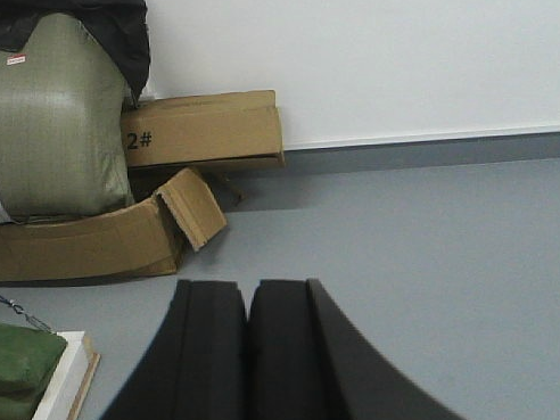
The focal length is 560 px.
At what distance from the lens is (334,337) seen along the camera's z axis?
4.20 inches

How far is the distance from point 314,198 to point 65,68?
0.905 meters

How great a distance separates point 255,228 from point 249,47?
0.600 metres

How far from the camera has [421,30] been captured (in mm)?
1799

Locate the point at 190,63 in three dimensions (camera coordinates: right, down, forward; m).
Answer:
(-0.302, -0.499, 1.877)

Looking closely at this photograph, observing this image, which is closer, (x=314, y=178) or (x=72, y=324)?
(x=72, y=324)

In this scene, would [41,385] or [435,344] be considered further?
[435,344]

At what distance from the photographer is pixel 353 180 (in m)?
2.019

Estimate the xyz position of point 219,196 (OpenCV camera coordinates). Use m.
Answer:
(-0.215, -0.048, 1.993)

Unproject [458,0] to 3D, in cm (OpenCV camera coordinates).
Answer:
(54.8, -64.8, 174.9)

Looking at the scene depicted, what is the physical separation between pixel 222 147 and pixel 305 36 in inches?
18.55

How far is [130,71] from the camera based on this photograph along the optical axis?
1.682m

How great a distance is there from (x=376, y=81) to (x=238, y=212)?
63.9 centimetres

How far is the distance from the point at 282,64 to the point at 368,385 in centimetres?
185.2

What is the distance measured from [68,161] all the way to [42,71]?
0.258 m

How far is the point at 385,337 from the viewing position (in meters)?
1.373

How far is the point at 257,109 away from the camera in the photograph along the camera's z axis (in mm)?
1707

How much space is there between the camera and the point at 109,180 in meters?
1.481

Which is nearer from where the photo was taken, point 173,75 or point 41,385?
point 41,385

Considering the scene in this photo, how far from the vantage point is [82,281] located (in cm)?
165.8

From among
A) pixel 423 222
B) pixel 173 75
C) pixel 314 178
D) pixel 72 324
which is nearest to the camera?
pixel 72 324

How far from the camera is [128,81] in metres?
1.699

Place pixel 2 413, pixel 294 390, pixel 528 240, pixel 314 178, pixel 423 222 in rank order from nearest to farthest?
1. pixel 294 390
2. pixel 2 413
3. pixel 528 240
4. pixel 423 222
5. pixel 314 178
